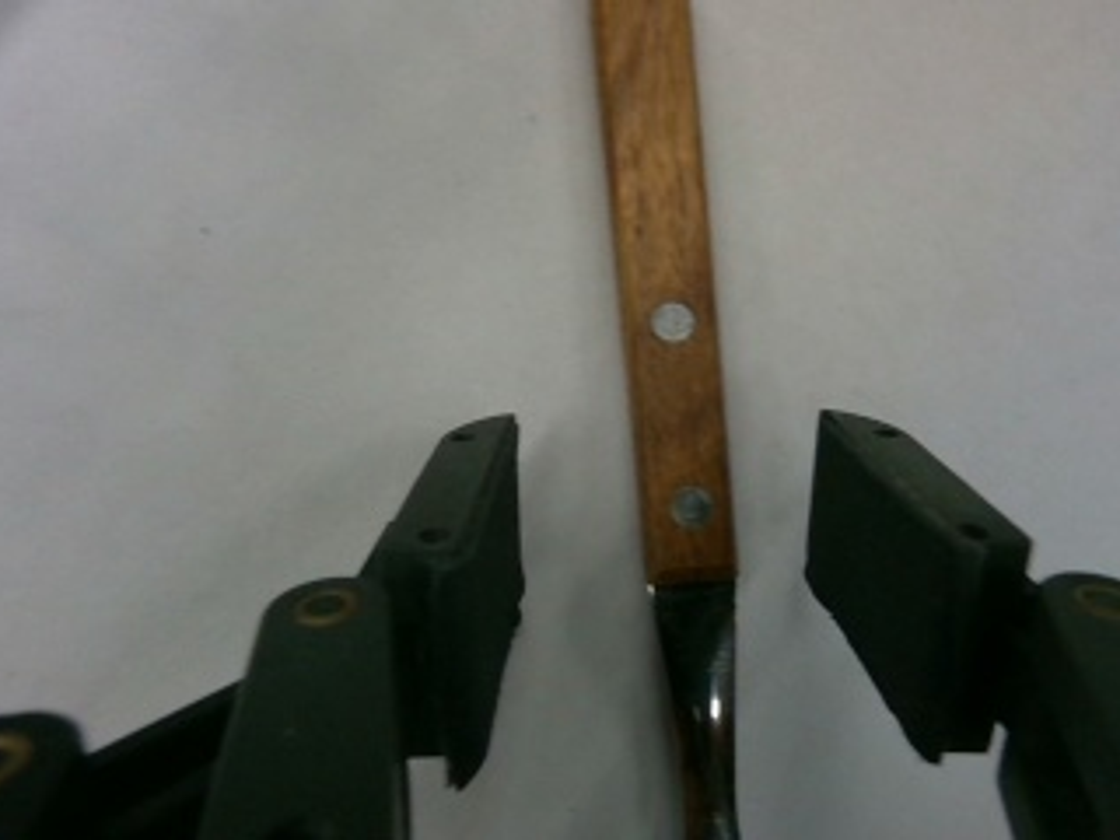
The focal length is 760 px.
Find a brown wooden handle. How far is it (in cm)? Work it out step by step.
Pixel: (645, 47)
Endpoints: (620, 293), (711, 286)
Size in pixels = sqrt((711 - 620)^2 + (293 - 286)^2) = 91 px
Actual size ≈ 1.3 cm
Distance = focal length * actual size / size in pixels = 760 * 1.3 / 91 = 10.9 cm
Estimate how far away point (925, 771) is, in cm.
11.6
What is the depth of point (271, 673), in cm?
5.6
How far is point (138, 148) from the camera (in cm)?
12.0
